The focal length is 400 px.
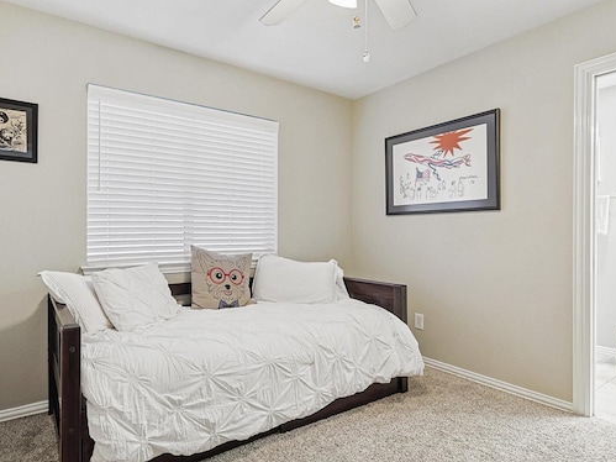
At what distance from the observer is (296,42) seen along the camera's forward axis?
2.77 metres

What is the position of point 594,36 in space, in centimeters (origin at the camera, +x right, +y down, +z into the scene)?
(161, -110, 245)

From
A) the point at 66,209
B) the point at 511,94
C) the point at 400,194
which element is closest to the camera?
the point at 66,209

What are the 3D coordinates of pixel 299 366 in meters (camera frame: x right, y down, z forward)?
(-0.05, 0.69, 2.04)

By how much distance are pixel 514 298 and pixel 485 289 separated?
0.19m

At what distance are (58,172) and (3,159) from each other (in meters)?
0.28

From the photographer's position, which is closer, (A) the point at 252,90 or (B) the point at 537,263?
(B) the point at 537,263

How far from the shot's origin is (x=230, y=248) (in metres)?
3.15

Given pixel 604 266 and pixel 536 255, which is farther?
pixel 604 266

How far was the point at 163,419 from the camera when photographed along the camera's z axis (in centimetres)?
158

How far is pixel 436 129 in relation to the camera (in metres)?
3.22

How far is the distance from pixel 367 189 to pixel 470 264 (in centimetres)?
120

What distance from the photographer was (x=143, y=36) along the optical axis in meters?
2.62

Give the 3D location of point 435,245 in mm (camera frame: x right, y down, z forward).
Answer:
(990, 116, 3253)

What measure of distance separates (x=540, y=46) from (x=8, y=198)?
3333 mm

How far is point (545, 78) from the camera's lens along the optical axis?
2.65 m

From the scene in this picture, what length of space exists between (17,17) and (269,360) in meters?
2.39

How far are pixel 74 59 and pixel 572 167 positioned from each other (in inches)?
121

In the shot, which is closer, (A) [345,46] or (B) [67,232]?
(B) [67,232]

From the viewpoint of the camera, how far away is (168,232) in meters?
2.81

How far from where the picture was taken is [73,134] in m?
2.41

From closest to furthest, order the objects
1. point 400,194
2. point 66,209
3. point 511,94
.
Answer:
point 66,209
point 511,94
point 400,194

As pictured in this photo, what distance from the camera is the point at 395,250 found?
11.7 ft
